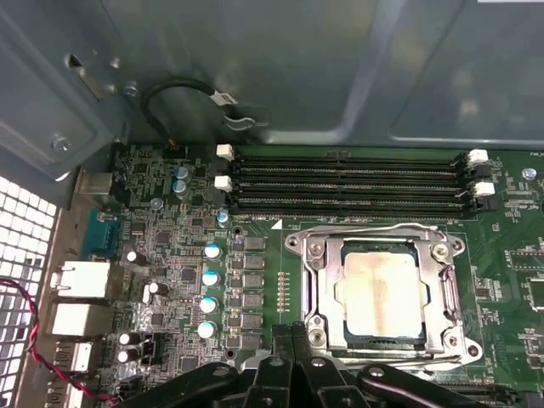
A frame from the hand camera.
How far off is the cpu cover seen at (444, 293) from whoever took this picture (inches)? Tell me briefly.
Maybe 7.0 inches.
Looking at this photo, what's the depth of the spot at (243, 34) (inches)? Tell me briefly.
Its depth is about 5.4 inches.
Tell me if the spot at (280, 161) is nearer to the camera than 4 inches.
no
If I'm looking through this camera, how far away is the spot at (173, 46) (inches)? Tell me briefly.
I'd say 5.6 inches.
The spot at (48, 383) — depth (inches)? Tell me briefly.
Approximately 6.1 inches.
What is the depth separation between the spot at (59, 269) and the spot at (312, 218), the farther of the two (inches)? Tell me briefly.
It's 1.5 inches farther away.
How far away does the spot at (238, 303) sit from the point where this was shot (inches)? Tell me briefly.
7.1 inches or so.
